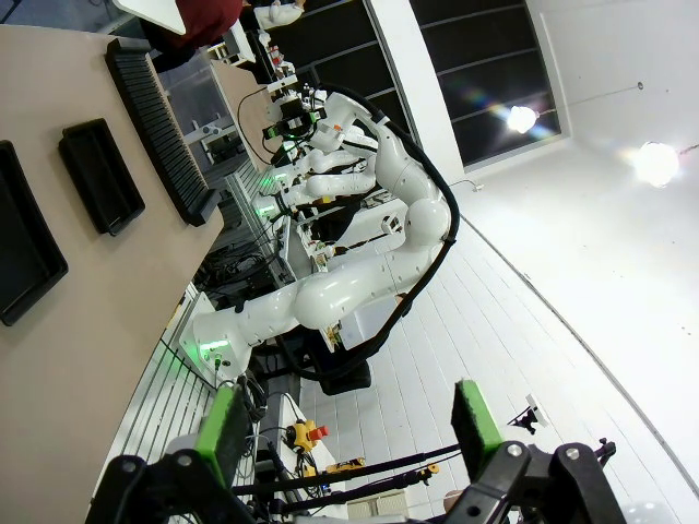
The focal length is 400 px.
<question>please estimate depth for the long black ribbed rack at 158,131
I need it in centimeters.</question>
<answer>80</answer>
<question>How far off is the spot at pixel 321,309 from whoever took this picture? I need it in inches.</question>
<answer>36</answer>
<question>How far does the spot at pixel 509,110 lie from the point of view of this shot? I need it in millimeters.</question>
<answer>4579</answer>
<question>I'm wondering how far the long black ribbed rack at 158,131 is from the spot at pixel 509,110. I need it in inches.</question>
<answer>191</answer>
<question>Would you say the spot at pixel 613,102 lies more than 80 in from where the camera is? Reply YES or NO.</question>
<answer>YES</answer>
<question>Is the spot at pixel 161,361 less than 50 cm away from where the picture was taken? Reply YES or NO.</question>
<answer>NO</answer>
